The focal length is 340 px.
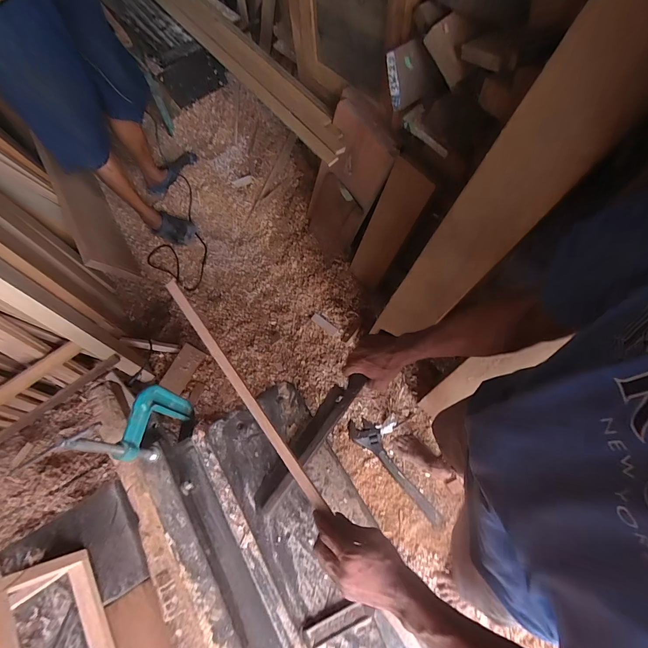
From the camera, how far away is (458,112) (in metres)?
0.786

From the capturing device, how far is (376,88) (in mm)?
969

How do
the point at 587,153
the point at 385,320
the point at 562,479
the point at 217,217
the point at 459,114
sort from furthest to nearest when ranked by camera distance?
the point at 217,217
the point at 385,320
the point at 459,114
the point at 587,153
the point at 562,479

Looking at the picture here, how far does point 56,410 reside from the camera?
1331 millimetres

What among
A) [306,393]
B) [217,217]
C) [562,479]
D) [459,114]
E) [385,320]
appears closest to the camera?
[562,479]

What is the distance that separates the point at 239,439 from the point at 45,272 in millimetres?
911

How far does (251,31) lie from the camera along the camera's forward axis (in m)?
1.396

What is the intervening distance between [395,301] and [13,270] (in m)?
1.090

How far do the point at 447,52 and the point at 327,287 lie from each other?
907 mm

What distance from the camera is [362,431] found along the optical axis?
128.1 cm

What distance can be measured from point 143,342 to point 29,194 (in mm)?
750

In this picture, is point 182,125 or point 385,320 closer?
point 385,320

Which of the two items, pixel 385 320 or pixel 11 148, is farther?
pixel 11 148

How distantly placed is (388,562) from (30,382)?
142.2 cm

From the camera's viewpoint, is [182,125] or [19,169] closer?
[19,169]

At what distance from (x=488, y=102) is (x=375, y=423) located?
1.046 m

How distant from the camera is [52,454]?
123.9 cm

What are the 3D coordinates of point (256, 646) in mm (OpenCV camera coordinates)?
(-101, 485, 506)

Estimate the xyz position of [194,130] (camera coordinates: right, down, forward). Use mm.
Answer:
(-667, -996, 1733)

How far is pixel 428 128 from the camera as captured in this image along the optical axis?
0.814 meters

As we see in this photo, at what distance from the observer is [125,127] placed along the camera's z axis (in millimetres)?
1348

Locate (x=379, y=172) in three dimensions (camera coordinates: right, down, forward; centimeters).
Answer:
(20.1, -54.5, 121.4)

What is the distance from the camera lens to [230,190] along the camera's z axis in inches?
63.78
